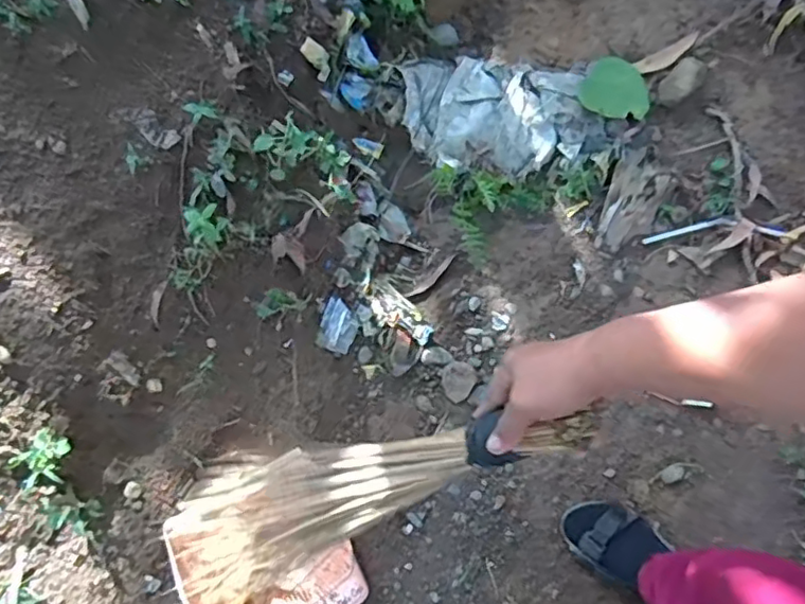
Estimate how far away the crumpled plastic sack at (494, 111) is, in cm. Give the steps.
Opposite edges: (402, 113), (613, 140)
True size ≈ 40.0 cm
Apparent size = √((613 - 402)² + (140 - 113)²) = 213 px
Focal length ≈ 650 px
Depth = focal length · true size / apparent size = 650 · 40.0 / 213 = 122.1 cm
